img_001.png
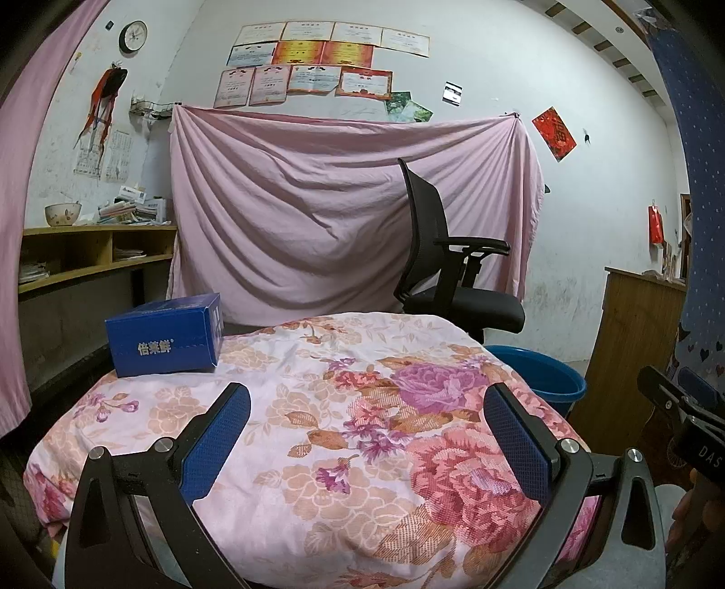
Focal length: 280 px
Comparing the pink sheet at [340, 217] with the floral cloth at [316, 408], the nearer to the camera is the floral cloth.
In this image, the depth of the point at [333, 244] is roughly 120.6 centimetres.
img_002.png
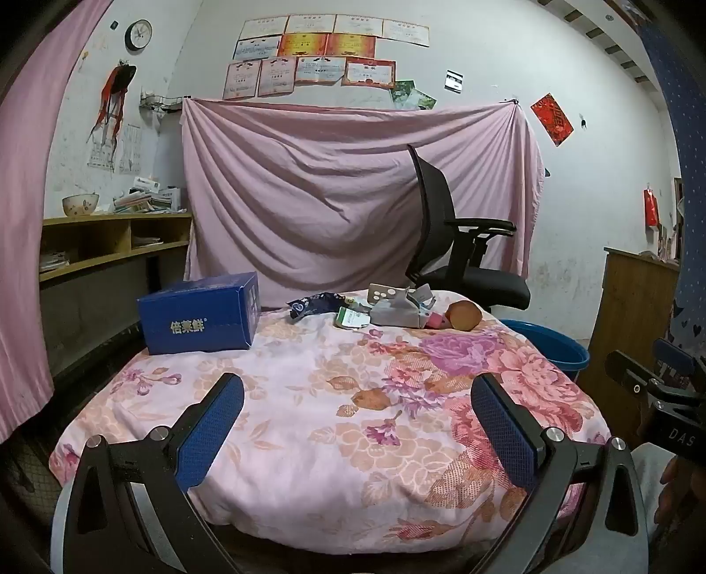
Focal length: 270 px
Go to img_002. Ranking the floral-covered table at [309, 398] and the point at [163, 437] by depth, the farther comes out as the floral-covered table at [309, 398].
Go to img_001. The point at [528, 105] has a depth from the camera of 119.6 centimetres.
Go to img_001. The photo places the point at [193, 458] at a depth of 6.2 centimetres.
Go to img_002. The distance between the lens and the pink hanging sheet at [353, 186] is 118.3 centimetres.
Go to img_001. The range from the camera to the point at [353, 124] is 108.3 centimetres.
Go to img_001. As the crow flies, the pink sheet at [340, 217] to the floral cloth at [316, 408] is 105.9 centimetres.
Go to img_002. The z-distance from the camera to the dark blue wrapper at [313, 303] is 42.5 centimetres.
